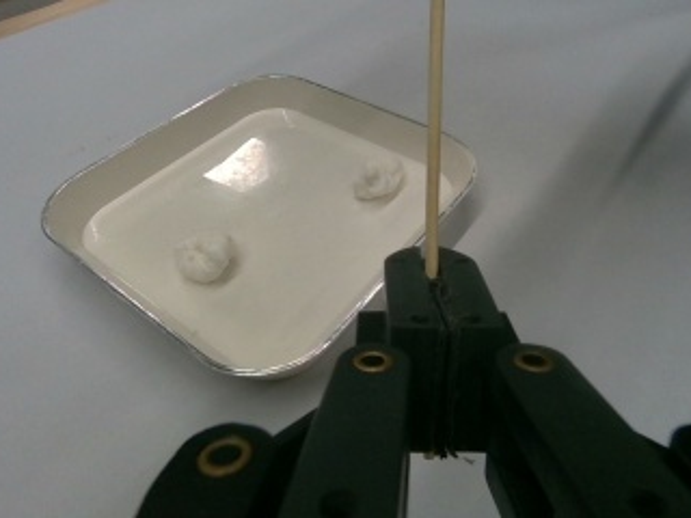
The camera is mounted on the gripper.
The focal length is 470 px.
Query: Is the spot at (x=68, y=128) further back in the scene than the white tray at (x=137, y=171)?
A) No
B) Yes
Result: B
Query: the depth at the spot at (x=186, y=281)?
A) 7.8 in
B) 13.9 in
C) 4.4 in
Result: A
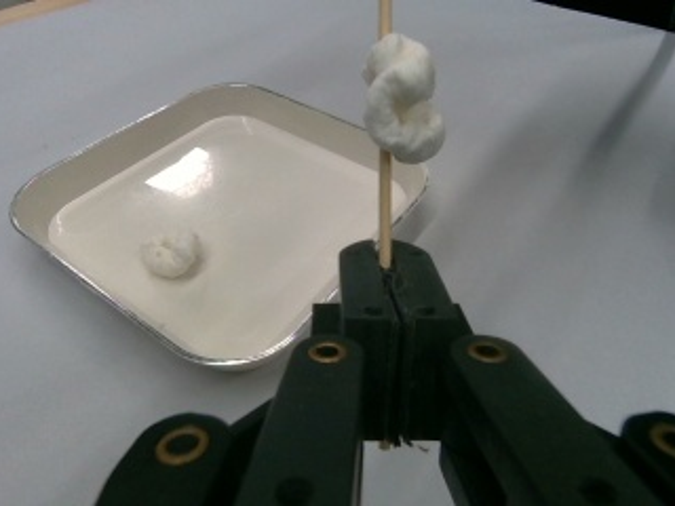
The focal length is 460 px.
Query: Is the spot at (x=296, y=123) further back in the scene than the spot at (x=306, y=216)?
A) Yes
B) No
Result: A
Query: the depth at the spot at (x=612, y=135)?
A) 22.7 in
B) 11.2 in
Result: B
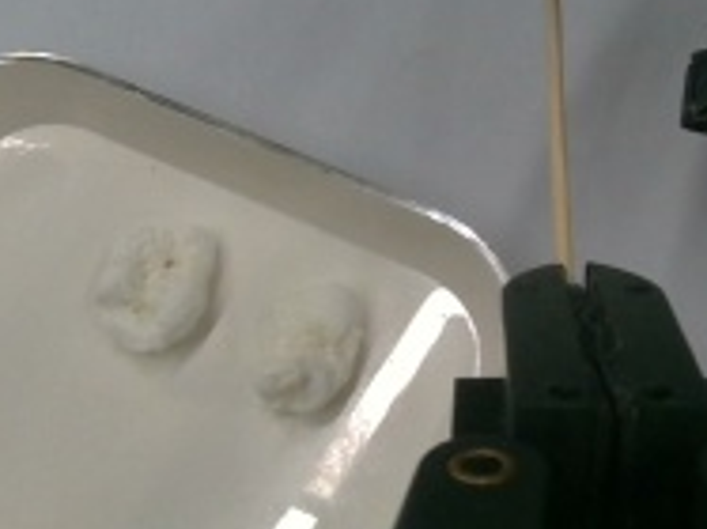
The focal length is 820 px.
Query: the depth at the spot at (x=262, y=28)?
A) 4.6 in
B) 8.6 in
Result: B
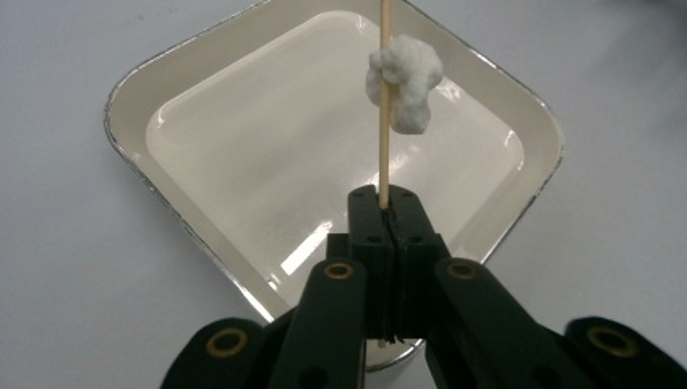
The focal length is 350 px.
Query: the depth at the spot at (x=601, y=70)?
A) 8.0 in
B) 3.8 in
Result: A
